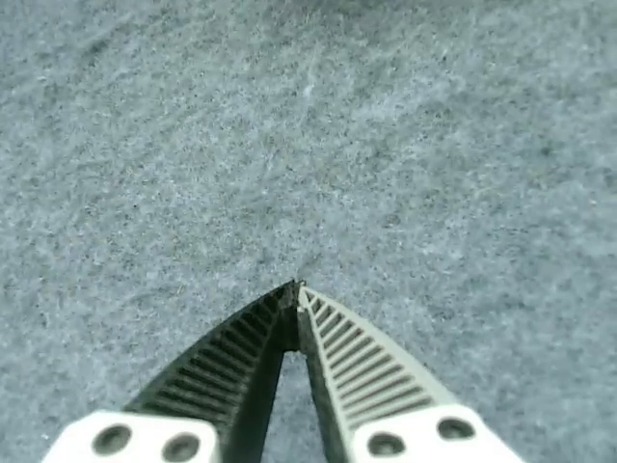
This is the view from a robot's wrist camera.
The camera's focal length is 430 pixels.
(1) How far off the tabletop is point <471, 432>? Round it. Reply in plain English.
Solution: Its height is 0.06 metres.
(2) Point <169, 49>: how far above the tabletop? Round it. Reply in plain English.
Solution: Its height is 0.00 metres.
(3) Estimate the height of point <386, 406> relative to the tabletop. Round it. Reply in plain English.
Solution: It's 0.05 metres up.
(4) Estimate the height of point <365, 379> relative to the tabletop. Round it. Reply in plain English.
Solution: It's 0.05 metres up.
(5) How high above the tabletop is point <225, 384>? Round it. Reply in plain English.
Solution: It's 0.05 metres up.
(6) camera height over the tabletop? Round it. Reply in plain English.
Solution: The camera is at 0.14 metres.
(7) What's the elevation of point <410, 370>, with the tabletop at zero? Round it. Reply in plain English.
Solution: It's 0.04 metres up.
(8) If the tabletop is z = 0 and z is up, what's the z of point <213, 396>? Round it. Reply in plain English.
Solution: Its height is 0.06 metres.
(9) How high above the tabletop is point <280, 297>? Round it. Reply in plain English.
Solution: It's 0.02 metres up.
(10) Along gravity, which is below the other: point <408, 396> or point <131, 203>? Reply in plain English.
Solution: Point <131, 203> is lower.
